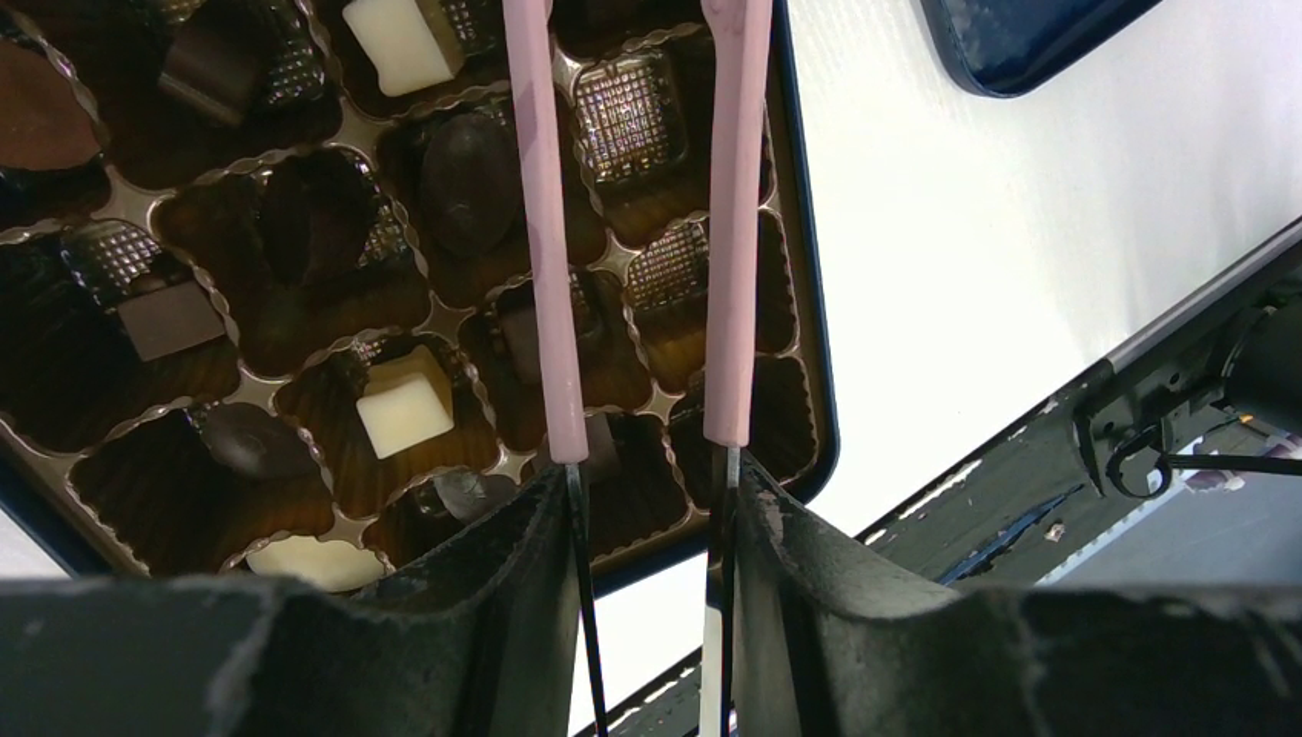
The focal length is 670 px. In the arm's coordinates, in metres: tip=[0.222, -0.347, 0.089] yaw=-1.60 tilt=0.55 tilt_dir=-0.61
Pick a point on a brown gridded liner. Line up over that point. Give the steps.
Brown gridded liner: at (102, 413)
Spot straight below the gripper: (607, 381)
Gap right in the image ≈ -0.115 m
Gap up in the image ≈ 0.011 m (measured parallel to the ground, though from here the point appears below the landing spot)
Image right, in the arm's axes = (cos(yaw), sin(yaw)) = (cos(-1.60), sin(-1.60)) = (-0.029, -1.000)
Image up, in the arm's axes = (-sin(yaw), cos(yaw)) = (1.000, -0.029)
Move = gap right × image right + gap up × image up = -0.115 × (-0.029, -1.000) + 0.011 × (1.000, -0.029) = (0.014, 0.115) m
New position = tip + move = (0.222, -0.347) + (0.014, 0.115) = (0.236, -0.232) m
Length of the move = √(0.014² + 0.115²) = 0.116 m
Lined up before moving (within 0.02 m)? 0.116 ≥ 0.02, so no
